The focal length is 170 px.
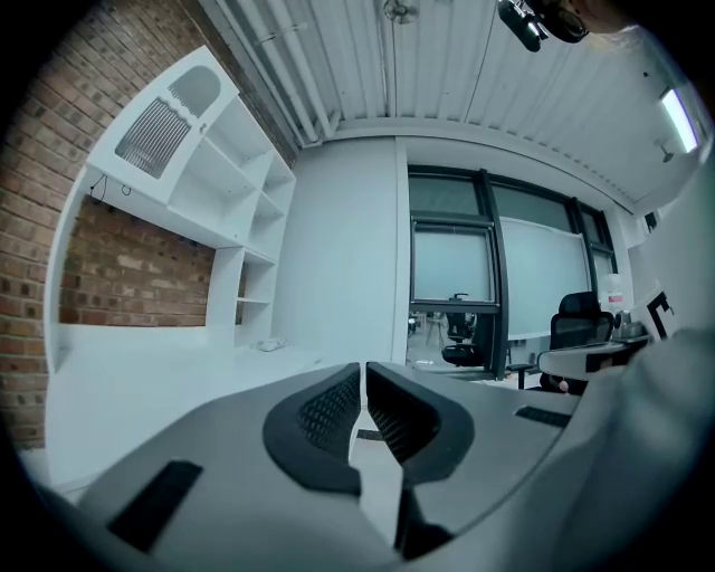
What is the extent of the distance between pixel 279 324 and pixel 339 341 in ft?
1.601

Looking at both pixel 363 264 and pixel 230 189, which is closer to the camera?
pixel 230 189

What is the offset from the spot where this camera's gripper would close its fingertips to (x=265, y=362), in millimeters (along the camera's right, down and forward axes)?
(-391, 267, 501)

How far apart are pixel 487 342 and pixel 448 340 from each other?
0.419 m

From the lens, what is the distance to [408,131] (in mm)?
1222

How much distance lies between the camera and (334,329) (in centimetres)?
116.8

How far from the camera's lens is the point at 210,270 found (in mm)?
756

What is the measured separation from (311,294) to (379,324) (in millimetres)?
540

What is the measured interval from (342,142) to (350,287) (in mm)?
1477

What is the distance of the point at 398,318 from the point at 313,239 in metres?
0.873

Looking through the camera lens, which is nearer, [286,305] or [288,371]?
[288,371]

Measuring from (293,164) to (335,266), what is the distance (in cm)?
115.7

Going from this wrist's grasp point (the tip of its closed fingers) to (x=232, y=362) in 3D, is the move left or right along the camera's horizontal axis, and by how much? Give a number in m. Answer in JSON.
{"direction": "left", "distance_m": 0.492}

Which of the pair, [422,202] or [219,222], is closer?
[219,222]

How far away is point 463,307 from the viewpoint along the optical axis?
126.7 cm

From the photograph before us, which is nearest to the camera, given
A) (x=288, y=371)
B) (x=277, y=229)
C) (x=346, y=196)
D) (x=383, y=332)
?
(x=288, y=371)

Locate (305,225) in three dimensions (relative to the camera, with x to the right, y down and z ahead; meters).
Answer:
(-0.429, -0.493, 1.307)

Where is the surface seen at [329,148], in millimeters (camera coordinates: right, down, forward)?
(-290, -1378, 1406)

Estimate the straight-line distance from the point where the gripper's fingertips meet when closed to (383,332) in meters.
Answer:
1.063

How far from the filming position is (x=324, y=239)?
1.266 m

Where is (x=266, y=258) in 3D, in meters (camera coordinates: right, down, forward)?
(-0.509, -0.148, 0.866)

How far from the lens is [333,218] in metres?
1.281

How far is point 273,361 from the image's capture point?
0.643 meters

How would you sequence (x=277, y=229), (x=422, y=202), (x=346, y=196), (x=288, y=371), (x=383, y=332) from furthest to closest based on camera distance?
(x=422, y=202) → (x=346, y=196) → (x=383, y=332) → (x=277, y=229) → (x=288, y=371)

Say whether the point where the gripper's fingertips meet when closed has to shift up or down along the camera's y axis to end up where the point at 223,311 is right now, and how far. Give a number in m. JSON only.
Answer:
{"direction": "down", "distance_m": 0.070}

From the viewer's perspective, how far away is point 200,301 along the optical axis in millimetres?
704

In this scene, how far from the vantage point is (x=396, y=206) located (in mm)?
1231
